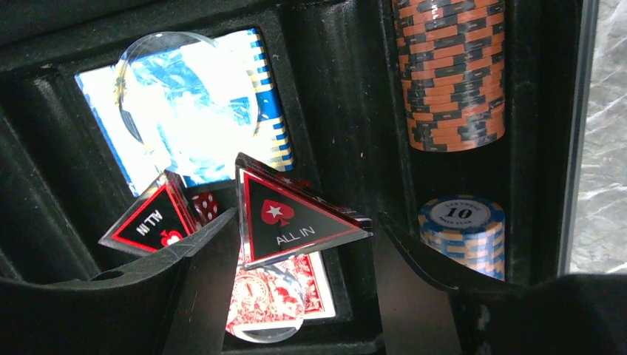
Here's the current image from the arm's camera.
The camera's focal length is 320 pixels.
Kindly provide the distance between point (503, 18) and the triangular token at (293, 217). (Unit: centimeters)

~11.0 cm

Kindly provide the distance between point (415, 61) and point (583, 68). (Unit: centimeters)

~5.5 cm

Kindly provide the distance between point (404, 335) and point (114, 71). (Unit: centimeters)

~15.8 cm

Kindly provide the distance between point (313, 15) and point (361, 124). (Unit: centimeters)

~5.6 cm

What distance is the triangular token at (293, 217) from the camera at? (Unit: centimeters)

~13.8 cm

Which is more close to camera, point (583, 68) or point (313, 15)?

point (583, 68)

